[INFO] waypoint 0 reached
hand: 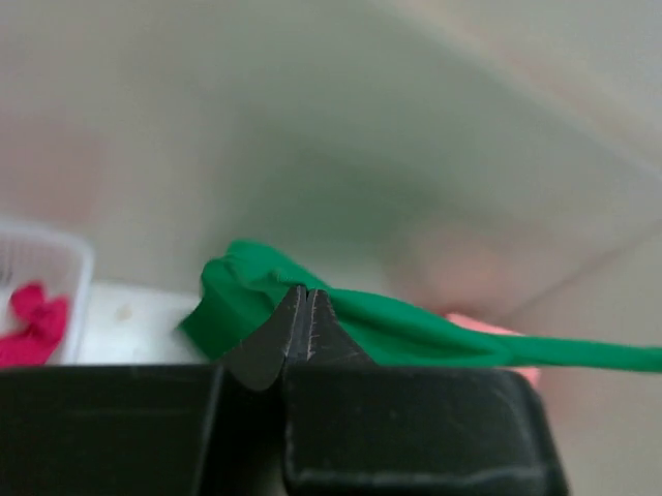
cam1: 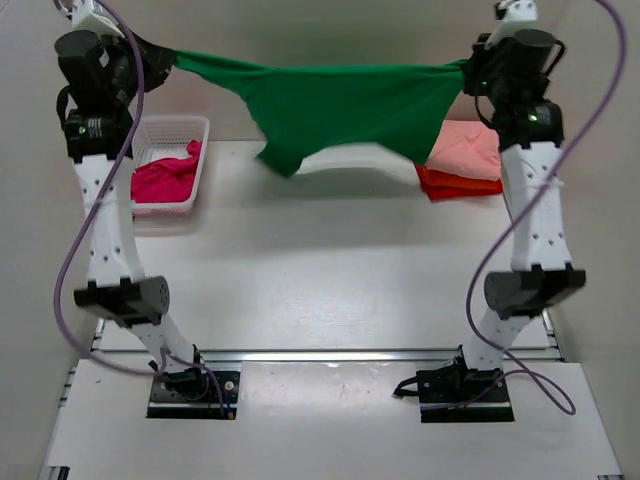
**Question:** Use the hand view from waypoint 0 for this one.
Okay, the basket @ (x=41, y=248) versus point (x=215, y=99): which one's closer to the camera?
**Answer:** point (x=215, y=99)

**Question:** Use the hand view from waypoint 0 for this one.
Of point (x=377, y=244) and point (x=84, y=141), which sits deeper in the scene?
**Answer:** point (x=377, y=244)

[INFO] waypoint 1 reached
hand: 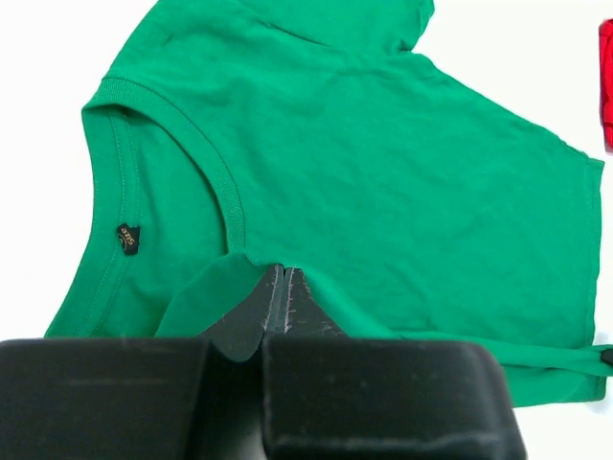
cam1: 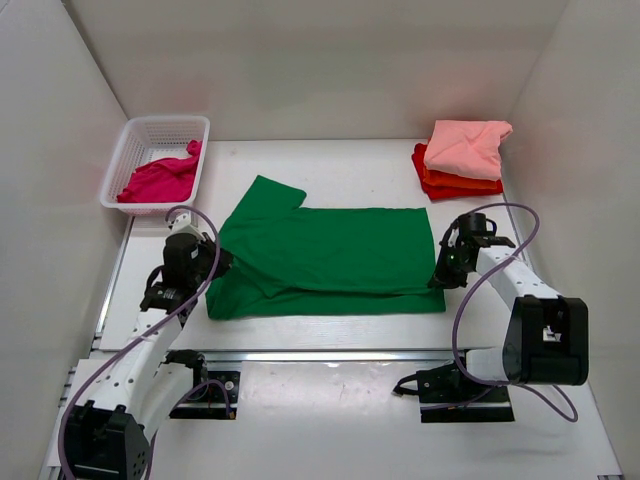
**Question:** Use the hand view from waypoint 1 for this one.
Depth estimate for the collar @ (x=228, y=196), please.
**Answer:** around 265 mm

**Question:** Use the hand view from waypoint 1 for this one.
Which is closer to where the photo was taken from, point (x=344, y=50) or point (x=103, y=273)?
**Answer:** point (x=103, y=273)

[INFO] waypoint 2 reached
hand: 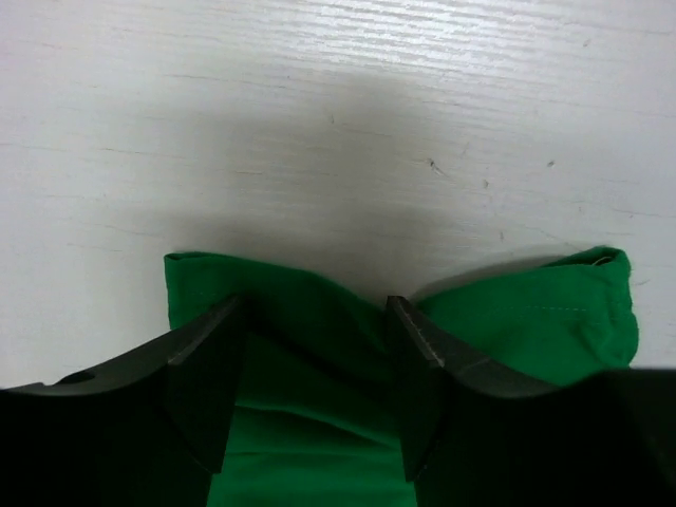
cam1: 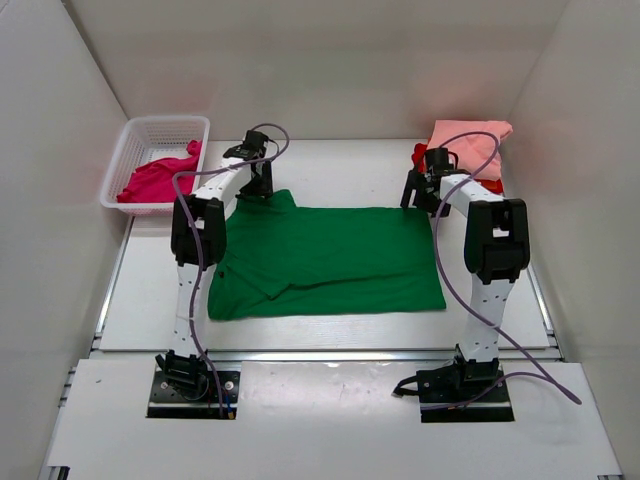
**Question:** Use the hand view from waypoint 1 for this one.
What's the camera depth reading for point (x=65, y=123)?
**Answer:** around 219 mm

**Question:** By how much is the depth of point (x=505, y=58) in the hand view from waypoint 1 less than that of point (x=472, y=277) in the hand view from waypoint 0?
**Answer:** 414 mm

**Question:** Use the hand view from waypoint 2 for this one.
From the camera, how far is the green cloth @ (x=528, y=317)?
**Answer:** around 140 mm

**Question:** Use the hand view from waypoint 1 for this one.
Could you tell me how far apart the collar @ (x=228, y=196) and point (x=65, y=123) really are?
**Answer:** around 107 mm

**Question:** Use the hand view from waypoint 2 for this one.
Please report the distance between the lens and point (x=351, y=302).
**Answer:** around 145 mm

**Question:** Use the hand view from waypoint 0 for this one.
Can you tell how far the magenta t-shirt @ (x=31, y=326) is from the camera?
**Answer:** around 506 mm

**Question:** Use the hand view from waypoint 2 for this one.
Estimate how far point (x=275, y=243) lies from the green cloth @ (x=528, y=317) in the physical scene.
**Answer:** around 90 mm

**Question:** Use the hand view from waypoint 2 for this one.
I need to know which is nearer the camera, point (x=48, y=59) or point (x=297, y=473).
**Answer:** point (x=48, y=59)

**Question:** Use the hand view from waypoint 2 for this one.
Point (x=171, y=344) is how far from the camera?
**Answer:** around 96 mm

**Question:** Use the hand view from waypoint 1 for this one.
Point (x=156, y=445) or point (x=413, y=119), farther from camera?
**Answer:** point (x=413, y=119)

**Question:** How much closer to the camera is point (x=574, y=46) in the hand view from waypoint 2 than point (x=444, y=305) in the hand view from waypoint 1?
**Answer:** 246 mm

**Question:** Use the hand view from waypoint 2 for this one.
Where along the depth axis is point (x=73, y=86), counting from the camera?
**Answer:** around 130 mm

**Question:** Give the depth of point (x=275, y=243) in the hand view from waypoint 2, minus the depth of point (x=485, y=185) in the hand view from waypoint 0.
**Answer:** -478 mm

